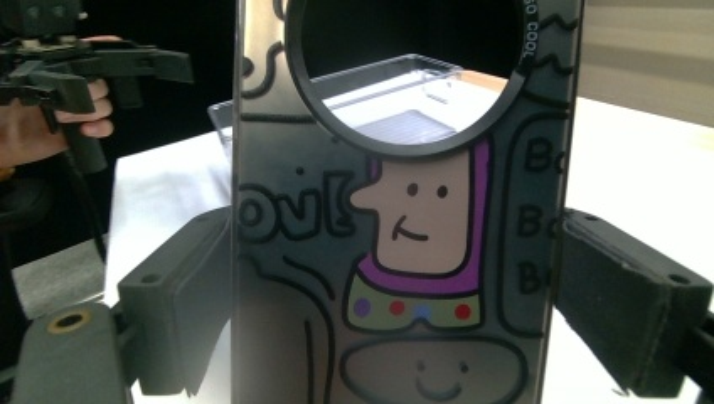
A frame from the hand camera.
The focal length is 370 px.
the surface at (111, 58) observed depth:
30.0 cm.
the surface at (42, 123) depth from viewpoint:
31.1 cm.
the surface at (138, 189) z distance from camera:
41.1 cm.
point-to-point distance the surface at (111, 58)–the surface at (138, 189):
15.8 cm.
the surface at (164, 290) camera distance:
6.1 cm.
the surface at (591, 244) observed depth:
7.3 cm.
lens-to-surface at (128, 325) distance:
6.2 cm.
